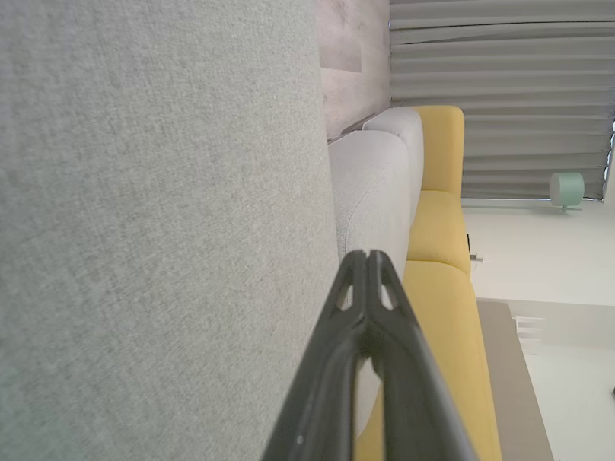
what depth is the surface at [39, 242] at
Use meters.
It's 0.112 m away.
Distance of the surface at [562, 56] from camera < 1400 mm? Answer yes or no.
No.
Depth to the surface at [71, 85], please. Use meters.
Looks like 0.118 m.
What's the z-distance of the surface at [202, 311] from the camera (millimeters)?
177 mm from the camera.
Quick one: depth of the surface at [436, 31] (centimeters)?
About 312.0 cm.
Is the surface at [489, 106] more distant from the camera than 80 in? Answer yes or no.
Yes.
